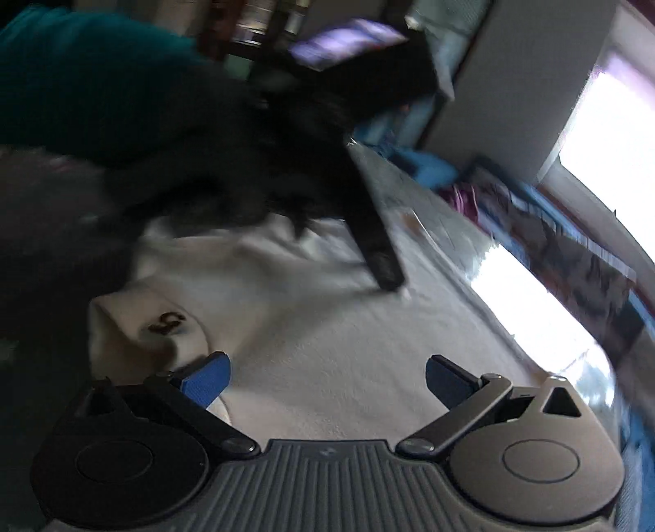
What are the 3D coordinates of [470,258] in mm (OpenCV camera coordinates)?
(205, -37, 403)

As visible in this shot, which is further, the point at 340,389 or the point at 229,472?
the point at 340,389

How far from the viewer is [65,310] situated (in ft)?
0.452

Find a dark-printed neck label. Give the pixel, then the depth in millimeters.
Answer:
[168, 321], 150 millimeters

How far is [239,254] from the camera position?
216 millimetres

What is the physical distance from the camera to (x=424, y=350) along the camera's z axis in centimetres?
22.5

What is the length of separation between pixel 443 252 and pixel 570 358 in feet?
0.837

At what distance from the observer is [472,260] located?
40.0cm

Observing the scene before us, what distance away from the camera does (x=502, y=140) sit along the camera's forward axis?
60.61 inches

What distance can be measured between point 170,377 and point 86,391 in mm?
30

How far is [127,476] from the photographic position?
40mm

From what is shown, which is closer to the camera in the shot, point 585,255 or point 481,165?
point 585,255

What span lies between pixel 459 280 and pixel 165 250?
30.5 cm

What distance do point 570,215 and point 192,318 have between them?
7.484 ft

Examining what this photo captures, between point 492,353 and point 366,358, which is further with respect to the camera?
point 492,353

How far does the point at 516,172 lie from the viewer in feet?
5.096

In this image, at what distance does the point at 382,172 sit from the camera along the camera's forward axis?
525 millimetres

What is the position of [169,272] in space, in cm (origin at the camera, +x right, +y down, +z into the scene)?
(-10.3, -0.7, 18.0)
